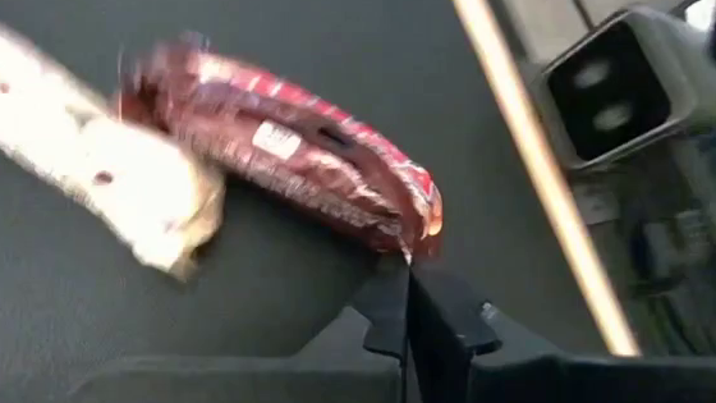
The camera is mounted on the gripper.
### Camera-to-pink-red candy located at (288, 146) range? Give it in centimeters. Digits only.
9.6

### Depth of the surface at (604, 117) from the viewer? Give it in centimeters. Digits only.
14.9

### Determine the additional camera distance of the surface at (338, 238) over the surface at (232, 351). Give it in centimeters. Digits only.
2.2

